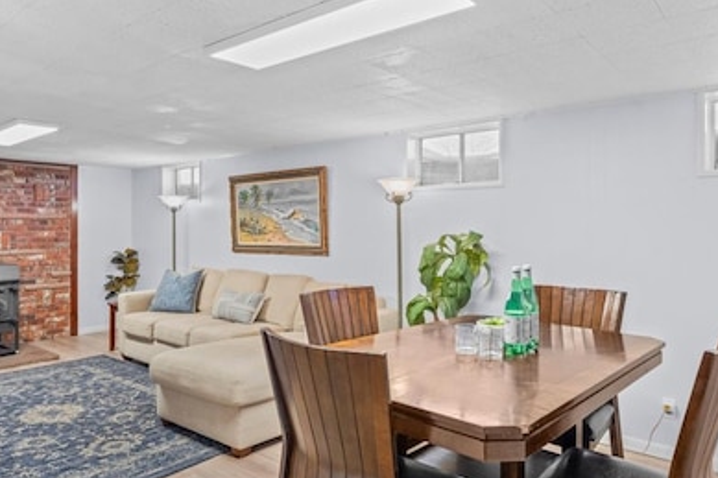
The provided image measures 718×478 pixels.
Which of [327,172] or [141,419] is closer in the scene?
[141,419]

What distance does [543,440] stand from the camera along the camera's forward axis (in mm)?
1375

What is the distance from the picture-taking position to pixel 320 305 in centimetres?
256

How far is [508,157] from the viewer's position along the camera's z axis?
4.03 metres

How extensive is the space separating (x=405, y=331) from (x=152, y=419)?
2.41 m

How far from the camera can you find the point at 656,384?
11.1 feet

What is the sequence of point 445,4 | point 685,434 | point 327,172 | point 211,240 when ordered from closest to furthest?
point 685,434, point 445,4, point 327,172, point 211,240

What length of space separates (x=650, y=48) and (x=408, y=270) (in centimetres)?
264

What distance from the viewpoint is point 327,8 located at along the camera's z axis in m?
2.05

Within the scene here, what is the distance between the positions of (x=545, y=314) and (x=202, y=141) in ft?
11.9

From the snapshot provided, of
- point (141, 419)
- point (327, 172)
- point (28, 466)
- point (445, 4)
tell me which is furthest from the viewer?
point (327, 172)

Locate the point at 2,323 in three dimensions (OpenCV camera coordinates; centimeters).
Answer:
(-373, 89, 607)

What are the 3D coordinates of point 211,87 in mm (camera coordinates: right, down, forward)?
(-849, -878, 3257)

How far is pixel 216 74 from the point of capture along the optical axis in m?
2.99

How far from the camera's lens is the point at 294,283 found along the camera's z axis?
5.20 metres

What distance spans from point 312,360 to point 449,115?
2969 millimetres

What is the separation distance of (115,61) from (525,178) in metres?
2.69

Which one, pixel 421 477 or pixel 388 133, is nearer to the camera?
pixel 421 477

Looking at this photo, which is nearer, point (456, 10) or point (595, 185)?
point (456, 10)

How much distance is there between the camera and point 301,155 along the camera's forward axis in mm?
5582

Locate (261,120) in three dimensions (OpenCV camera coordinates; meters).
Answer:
(-0.74, -0.90, 4.27)

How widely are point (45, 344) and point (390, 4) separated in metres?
6.32

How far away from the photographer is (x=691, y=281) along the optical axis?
323cm
